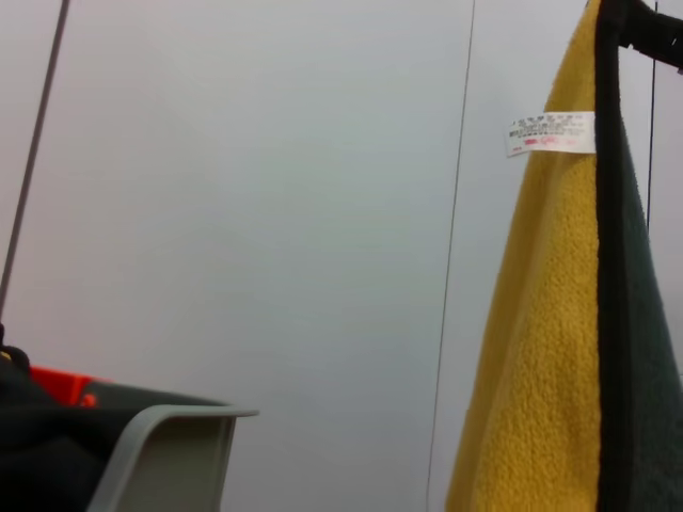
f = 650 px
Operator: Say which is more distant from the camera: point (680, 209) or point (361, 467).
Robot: Between point (680, 209) and point (361, 467), the greater distance from the camera belongs to point (680, 209).
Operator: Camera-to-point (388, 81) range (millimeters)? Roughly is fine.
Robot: Point (388, 81) appears at a camera distance of 623 millimetres.
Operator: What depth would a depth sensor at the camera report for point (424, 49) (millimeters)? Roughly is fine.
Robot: Point (424, 49) sits 659 millimetres from the camera.
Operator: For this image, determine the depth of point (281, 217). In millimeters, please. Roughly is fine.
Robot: The camera is separated from point (281, 217) by 531 millimetres.
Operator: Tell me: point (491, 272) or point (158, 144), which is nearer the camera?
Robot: Between point (491, 272) and point (158, 144), the lens is nearest to point (158, 144).
